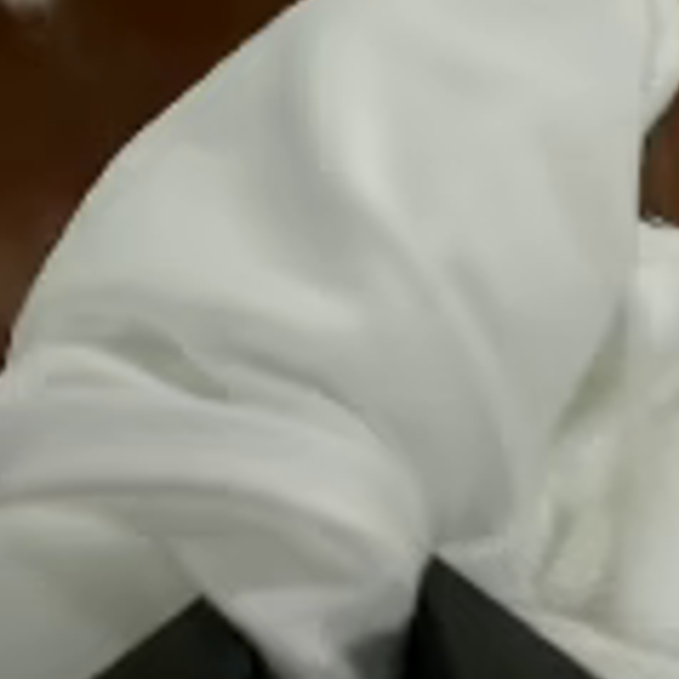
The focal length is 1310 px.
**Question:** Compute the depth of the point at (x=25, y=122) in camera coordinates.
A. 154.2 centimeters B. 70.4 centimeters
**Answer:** B

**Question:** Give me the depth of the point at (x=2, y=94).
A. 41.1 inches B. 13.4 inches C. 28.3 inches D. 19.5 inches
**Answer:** C

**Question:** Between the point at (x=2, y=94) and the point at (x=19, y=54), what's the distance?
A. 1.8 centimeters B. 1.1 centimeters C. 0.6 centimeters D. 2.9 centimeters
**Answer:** D

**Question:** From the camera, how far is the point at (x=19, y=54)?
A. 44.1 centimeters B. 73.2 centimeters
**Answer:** B

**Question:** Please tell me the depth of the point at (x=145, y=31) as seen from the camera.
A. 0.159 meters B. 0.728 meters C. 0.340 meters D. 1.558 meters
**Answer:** B

